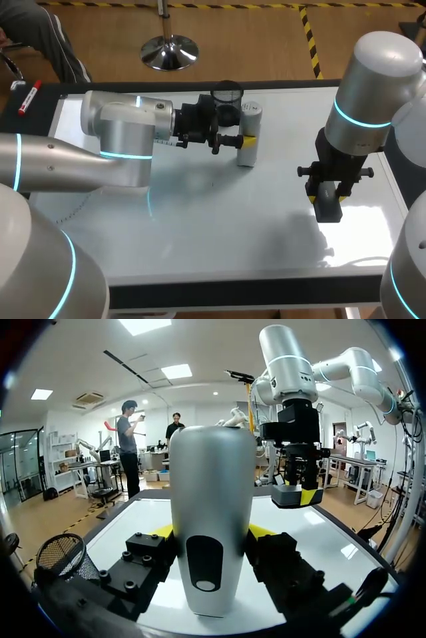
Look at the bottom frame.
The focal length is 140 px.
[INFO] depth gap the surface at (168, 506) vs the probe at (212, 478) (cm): 34
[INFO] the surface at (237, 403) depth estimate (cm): 472
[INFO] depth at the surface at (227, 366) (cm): 239
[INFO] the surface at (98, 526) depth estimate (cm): 26
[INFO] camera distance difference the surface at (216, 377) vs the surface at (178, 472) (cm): 291
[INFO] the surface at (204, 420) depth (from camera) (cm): 482
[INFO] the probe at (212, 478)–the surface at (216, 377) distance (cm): 383
